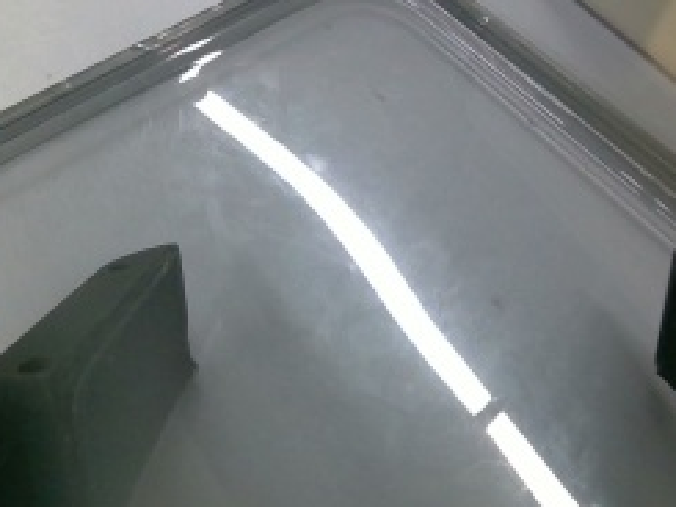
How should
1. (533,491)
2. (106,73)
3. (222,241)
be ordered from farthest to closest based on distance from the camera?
(106,73), (222,241), (533,491)

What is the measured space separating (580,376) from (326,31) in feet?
0.314

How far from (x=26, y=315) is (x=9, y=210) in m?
0.024

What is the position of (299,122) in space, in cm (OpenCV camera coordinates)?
(-0.8, -2.8, 13.0)

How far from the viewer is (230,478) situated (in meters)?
0.097

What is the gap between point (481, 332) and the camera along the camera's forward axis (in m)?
0.107

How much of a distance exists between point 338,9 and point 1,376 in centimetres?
11.8

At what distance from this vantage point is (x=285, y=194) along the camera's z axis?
12.2 cm

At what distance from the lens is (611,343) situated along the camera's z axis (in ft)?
0.347

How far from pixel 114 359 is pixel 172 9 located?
0.360 feet

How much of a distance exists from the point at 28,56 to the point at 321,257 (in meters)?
0.087

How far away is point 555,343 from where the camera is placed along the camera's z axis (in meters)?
0.106

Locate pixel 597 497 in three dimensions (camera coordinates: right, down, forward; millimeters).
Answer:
(42, 39, 94)

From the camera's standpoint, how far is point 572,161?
0.407ft

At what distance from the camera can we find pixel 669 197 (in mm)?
119

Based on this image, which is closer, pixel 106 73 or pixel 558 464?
pixel 558 464

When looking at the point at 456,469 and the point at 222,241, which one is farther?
the point at 222,241

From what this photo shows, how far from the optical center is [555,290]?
0.111m

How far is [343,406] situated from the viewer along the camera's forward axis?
0.335ft

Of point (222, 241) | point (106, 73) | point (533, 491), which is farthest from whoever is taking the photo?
point (106, 73)

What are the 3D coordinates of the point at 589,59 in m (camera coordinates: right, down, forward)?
(0.059, -0.046, 0.137)

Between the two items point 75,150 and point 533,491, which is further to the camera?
point 75,150

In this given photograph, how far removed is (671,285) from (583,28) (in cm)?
8.4
